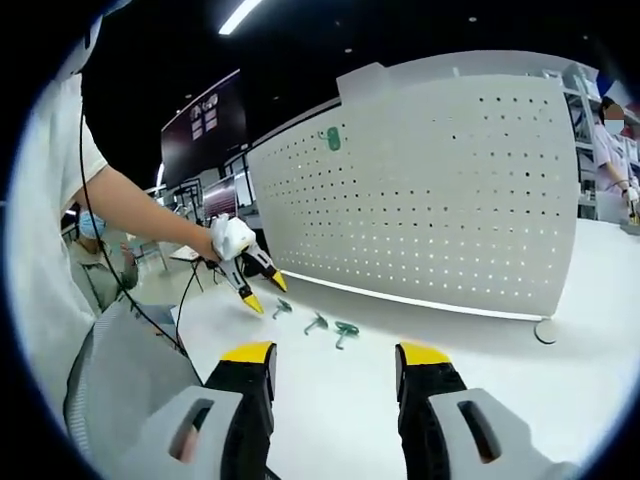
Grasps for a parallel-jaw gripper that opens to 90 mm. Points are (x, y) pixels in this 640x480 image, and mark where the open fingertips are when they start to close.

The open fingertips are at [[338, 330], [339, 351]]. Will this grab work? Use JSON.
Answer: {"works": false, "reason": "finger_hits_object"}

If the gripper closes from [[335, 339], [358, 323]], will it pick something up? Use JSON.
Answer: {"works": true}

